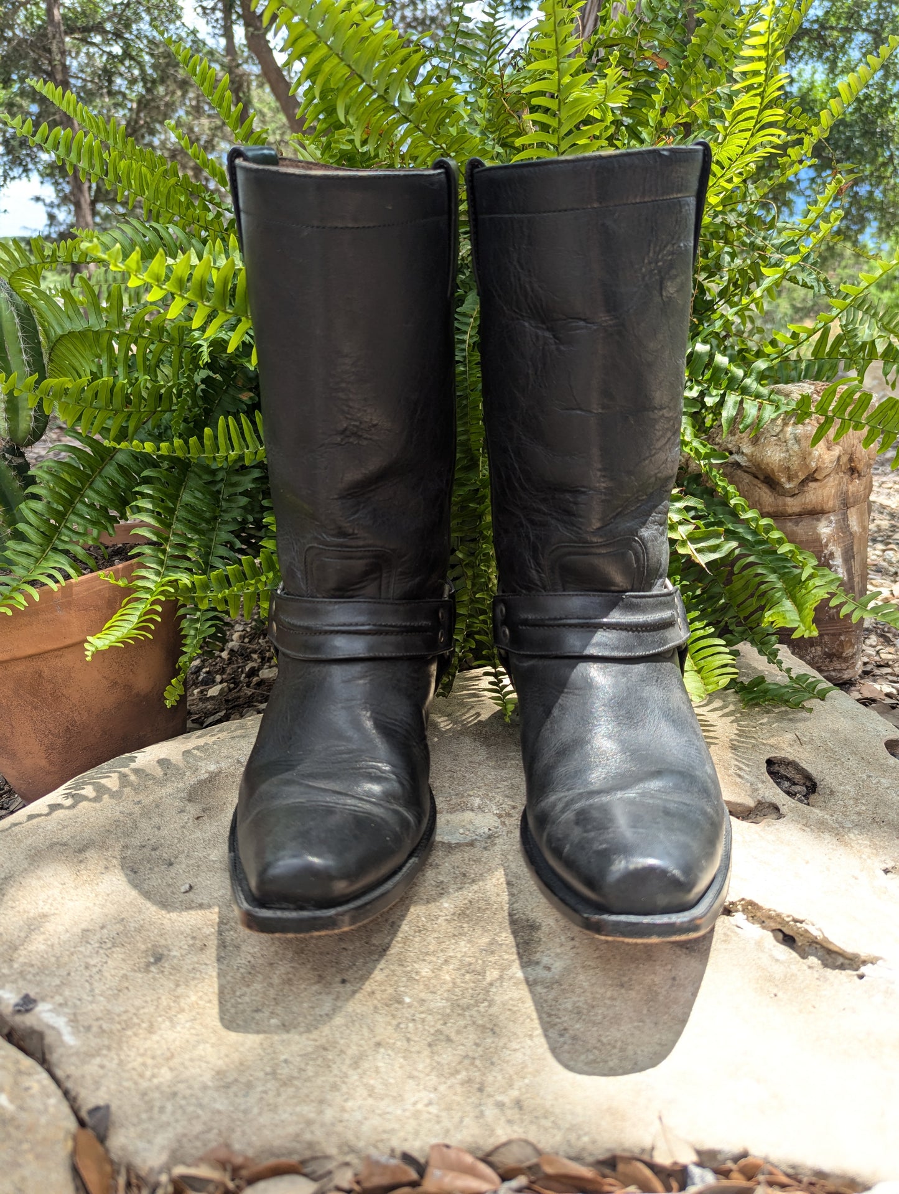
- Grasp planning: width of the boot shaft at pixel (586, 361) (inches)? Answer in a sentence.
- The width of the boot shaft at pixel (586, 361) is 4.1 inches.
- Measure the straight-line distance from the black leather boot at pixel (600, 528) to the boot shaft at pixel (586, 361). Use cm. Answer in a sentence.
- The black leather boot at pixel (600, 528) and the boot shaft at pixel (586, 361) are 8.8 centimeters apart.
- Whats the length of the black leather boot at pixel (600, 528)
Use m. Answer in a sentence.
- In the real world, the longest dimension of the black leather boot at pixel (600, 528) is about 0.400 meters.
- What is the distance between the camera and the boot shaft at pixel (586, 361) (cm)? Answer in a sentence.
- The distance from the camera to the boot shaft at pixel (586, 361) is 54.5 centimeters.
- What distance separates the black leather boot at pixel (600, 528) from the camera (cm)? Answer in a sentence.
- The camera is separated from the black leather boot at pixel (600, 528) by 57.2 centimeters.
